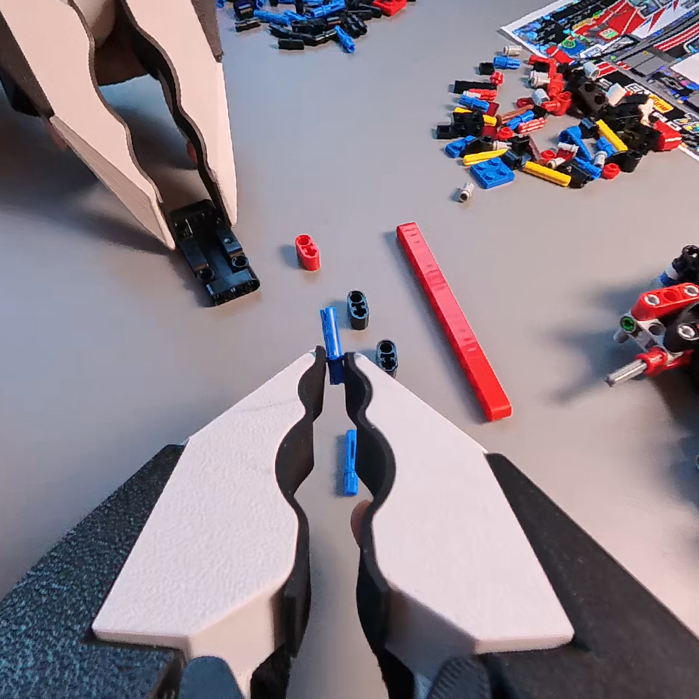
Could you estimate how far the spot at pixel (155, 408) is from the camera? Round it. Its depth is about 19 cm.
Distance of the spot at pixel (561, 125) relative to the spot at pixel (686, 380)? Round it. They're about 16 cm apart.
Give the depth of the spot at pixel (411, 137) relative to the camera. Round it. 28 cm from the camera.
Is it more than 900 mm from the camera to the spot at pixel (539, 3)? no
